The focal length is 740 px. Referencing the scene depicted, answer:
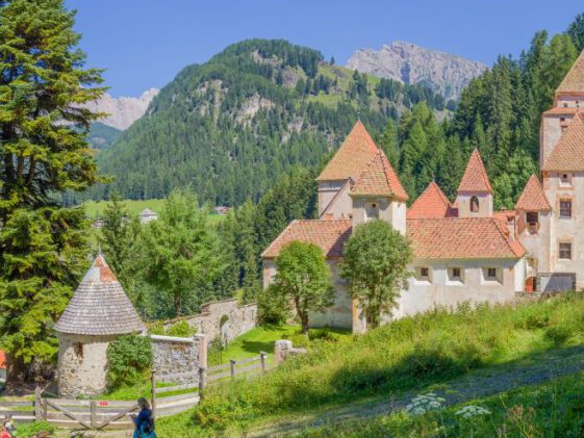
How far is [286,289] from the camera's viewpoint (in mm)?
37219

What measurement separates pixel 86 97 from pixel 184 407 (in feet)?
49.6

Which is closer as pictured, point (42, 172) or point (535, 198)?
point (42, 172)

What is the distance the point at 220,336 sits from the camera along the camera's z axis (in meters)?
37.7

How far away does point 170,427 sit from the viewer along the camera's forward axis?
19653 mm

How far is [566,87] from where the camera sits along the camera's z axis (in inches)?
2120

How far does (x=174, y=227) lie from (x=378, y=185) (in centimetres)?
1211

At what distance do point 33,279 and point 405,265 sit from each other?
17469 mm

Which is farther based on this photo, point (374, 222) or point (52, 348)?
point (374, 222)

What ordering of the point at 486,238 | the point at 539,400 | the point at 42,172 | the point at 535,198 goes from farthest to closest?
the point at 535,198 > the point at 486,238 > the point at 42,172 > the point at 539,400

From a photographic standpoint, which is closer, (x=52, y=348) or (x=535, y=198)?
(x=52, y=348)

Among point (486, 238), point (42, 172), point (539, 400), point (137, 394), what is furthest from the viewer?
point (486, 238)

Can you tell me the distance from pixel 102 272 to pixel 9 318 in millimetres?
4235

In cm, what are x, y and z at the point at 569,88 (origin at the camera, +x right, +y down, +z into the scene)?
(2086, -979, 5365)

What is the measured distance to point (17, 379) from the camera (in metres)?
31.5

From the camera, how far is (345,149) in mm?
52279

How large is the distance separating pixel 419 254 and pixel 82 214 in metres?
17.4

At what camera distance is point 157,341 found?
2800 cm

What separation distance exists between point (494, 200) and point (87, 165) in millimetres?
50096

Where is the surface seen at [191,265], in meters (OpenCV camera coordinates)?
(-5.54, 2.60, 42.17)

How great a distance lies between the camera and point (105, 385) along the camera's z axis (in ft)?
93.4

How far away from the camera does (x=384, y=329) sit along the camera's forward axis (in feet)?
78.5

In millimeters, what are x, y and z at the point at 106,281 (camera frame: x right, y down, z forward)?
(-7028, 2383, 29421)
